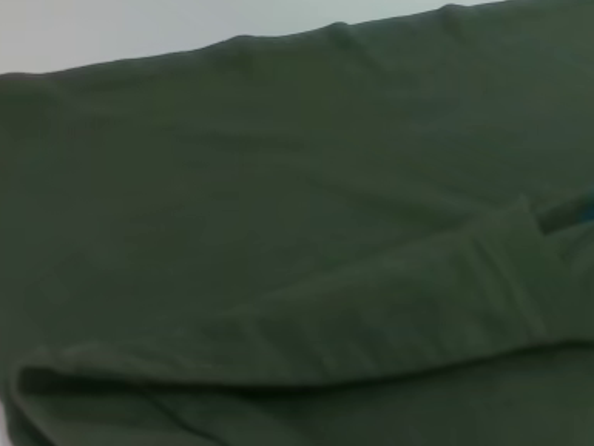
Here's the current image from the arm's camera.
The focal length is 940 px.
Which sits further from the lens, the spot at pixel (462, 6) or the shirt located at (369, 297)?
The spot at pixel (462, 6)
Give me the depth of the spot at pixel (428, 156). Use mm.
455 millimetres
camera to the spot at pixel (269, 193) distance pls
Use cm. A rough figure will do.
42 centimetres
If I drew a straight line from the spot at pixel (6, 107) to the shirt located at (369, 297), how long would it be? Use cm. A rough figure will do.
21 centimetres
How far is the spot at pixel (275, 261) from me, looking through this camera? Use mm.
375 millimetres
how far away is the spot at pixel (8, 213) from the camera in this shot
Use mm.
388 millimetres
